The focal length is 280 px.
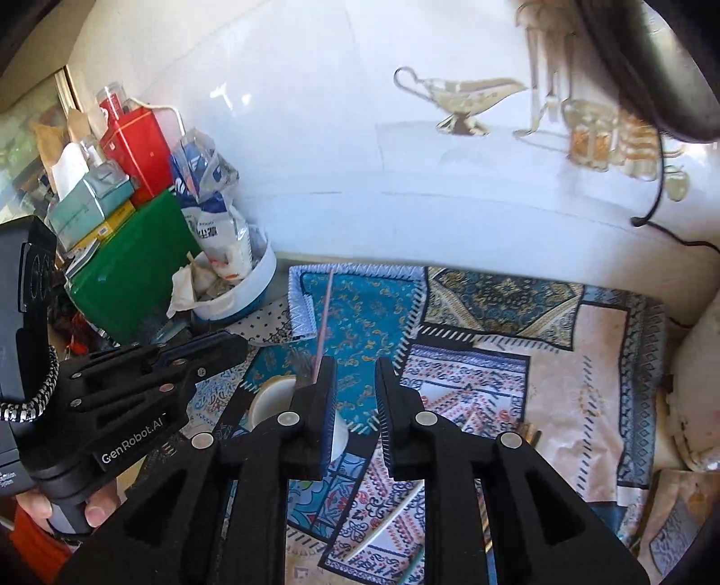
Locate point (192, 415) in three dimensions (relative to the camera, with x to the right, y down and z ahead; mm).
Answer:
(-259, 192, 370)

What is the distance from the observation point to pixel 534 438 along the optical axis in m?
0.241

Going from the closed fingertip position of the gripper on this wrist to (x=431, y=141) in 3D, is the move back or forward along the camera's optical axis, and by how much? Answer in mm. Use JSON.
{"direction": "forward", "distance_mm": 130}

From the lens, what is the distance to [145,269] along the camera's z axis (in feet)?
1.349

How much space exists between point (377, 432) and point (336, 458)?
0.195ft

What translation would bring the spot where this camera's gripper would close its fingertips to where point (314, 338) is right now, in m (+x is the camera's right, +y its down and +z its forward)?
(-0.059, 0.026, 0.294)

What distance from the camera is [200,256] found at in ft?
1.637

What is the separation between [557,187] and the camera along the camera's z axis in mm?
225

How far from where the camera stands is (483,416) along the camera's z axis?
28.7 centimetres

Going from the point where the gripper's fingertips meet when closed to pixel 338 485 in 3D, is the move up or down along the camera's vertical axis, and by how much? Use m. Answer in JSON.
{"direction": "down", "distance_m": 0.183}

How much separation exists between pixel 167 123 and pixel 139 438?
21.37 inches

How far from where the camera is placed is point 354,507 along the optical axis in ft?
0.815

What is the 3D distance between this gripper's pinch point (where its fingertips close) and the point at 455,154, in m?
0.257

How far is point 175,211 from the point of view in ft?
1.457

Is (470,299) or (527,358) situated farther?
(470,299)

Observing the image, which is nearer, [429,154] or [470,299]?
[429,154]

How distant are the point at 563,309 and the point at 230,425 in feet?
1.691

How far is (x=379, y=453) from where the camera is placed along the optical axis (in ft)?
0.948

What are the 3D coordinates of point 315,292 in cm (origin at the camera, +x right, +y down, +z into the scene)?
(-6.4, -0.9, 48.5)

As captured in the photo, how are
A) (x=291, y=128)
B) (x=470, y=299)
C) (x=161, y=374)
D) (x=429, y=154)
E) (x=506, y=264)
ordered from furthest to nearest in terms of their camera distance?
(x=470, y=299) → (x=506, y=264) → (x=291, y=128) → (x=429, y=154) → (x=161, y=374)

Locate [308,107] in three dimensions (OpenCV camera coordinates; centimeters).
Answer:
(-5.3, -23.0, 27.7)

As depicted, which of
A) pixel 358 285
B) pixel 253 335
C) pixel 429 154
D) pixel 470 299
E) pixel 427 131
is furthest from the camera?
pixel 358 285

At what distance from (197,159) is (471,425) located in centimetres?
48.0

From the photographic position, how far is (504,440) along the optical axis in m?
0.064

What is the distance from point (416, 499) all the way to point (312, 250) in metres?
0.411

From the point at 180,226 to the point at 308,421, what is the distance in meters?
0.534

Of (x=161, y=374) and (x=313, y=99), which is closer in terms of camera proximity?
(x=161, y=374)
